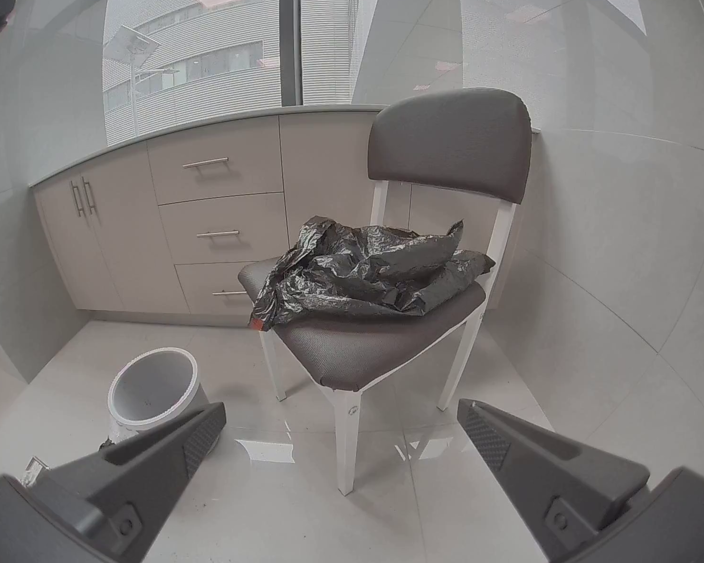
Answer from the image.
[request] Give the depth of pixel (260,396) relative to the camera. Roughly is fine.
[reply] 70 cm
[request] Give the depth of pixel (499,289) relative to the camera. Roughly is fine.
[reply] 88 cm
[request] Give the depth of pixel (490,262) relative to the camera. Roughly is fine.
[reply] 43 cm
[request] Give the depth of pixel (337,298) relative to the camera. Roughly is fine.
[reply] 31 cm
